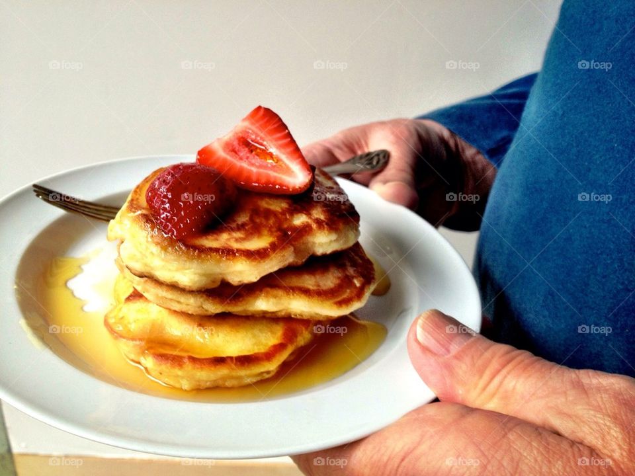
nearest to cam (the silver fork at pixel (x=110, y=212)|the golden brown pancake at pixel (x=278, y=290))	The golden brown pancake
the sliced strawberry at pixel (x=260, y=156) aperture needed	3.6 cm
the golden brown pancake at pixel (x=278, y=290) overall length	10.2 cm
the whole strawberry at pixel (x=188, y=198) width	3.6 cm
